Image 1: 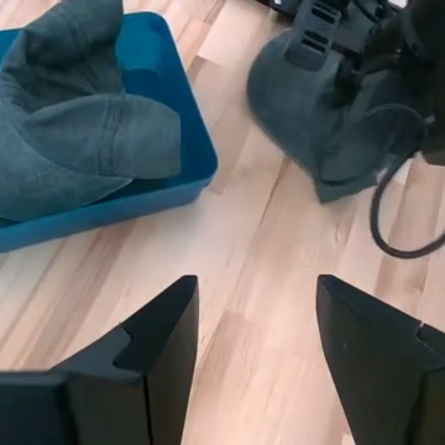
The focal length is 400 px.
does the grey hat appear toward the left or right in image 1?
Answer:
left
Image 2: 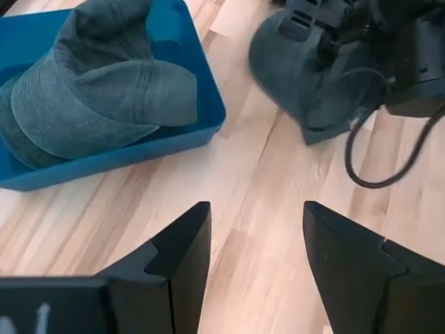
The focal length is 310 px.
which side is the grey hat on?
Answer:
left
